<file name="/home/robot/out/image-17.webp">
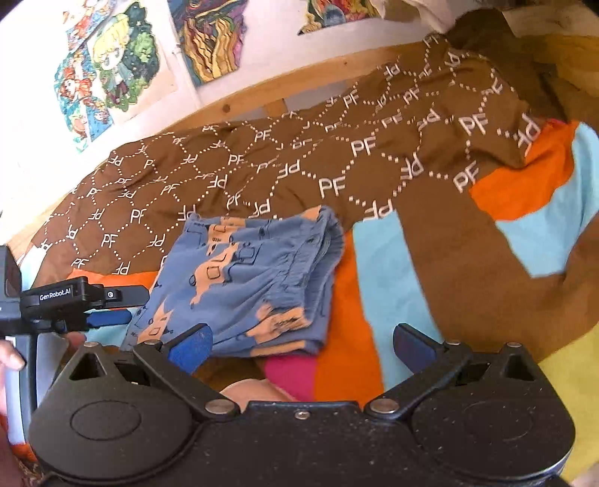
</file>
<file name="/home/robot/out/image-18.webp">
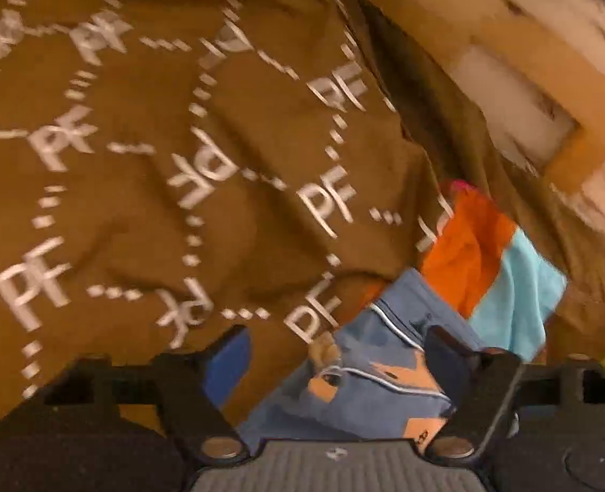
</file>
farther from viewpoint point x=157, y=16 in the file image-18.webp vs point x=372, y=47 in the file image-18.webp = point x=372, y=47 in the file image-18.webp
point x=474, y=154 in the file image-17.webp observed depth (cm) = 22
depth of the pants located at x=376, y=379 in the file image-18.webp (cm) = 18
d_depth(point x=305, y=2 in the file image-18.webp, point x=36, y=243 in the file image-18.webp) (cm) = 6
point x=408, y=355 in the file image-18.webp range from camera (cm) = 20
